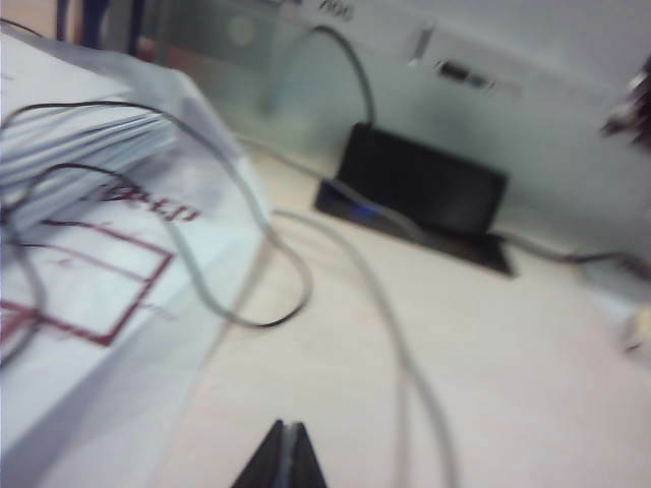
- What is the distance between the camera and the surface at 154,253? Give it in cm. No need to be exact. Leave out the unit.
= 34
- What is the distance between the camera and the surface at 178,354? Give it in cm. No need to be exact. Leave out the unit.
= 29
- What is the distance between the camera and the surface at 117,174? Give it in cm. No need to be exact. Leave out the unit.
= 37
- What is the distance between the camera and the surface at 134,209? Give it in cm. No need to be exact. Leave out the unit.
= 37
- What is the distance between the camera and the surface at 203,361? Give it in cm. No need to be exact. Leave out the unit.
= 30
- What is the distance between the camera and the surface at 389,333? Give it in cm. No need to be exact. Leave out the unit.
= 39
